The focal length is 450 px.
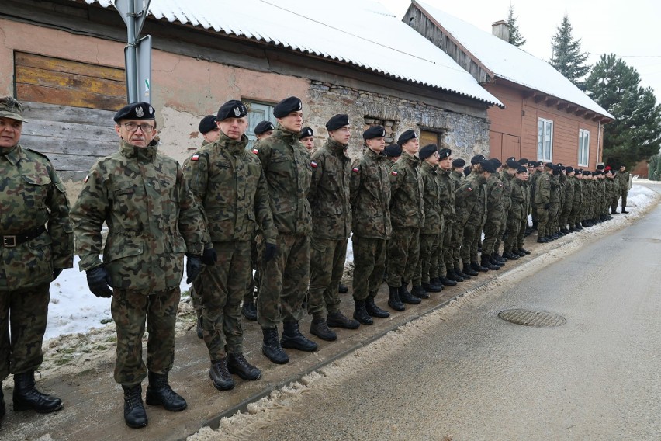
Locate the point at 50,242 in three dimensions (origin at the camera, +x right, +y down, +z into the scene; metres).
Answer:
(-1.87, 0.15, 3.00)

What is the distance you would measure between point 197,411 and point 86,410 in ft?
2.42

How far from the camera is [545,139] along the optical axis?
66.2 ft

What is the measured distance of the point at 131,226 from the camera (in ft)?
9.12

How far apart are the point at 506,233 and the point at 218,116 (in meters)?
7.02

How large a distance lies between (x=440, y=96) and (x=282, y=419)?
1173 centimetres

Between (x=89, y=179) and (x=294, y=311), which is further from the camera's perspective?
(x=294, y=311)

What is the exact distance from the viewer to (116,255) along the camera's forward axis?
2.74 meters

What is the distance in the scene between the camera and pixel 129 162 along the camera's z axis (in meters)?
2.80

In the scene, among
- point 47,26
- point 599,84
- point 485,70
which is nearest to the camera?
point 47,26

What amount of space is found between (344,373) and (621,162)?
36.1m

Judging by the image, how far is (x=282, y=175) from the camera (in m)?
3.87

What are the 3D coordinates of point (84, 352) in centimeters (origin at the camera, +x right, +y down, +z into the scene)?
(-214, 114, 390)

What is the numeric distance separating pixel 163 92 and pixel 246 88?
1.70 m

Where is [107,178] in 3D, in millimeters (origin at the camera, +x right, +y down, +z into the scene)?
(-1356, -252, 2730)

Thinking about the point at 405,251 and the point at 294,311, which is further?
the point at 405,251

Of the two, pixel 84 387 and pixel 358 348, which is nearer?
pixel 84 387

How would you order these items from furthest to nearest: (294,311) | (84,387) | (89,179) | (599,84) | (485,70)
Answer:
(599,84) > (485,70) > (294,311) > (84,387) > (89,179)

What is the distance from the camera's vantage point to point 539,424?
286 centimetres

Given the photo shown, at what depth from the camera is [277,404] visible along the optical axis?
10.1 ft

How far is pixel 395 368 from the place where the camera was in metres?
3.74

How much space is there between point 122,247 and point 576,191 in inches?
521

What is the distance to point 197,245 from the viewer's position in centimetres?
306
